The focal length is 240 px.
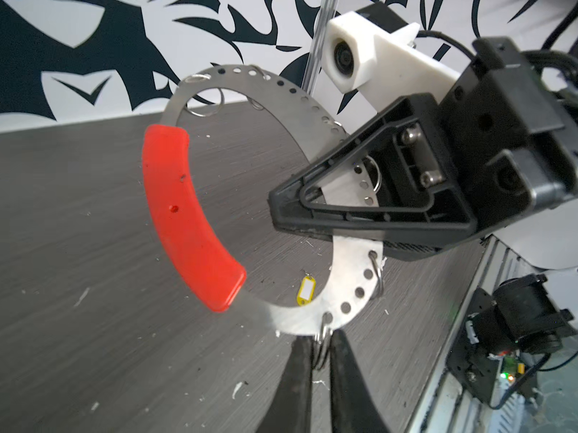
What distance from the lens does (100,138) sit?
49.7 centimetres

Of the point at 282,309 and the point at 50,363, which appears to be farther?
the point at 50,363

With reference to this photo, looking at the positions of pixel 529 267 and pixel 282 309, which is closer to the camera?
pixel 282 309

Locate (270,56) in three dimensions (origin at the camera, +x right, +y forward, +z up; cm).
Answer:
(-4.9, 70.3, 43.8)

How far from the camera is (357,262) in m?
0.110

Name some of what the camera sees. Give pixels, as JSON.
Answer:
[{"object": "yellow key", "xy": [307, 291]}, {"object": "keyring", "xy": [354, 292]}]

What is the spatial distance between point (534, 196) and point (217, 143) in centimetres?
56.8

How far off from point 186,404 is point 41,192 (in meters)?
0.356

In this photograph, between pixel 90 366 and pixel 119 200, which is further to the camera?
pixel 119 200

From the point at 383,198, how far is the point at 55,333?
0.376 meters

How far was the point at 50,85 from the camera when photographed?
1.571 ft

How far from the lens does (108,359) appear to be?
29.9 centimetres

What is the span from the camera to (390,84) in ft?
0.463

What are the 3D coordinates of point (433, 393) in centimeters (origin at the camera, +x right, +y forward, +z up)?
(21.0, 33.5, -24.0)

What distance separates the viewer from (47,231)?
37.1 cm

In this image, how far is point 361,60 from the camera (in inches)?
5.42

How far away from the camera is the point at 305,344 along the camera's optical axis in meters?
0.087

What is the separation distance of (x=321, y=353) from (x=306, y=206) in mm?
54
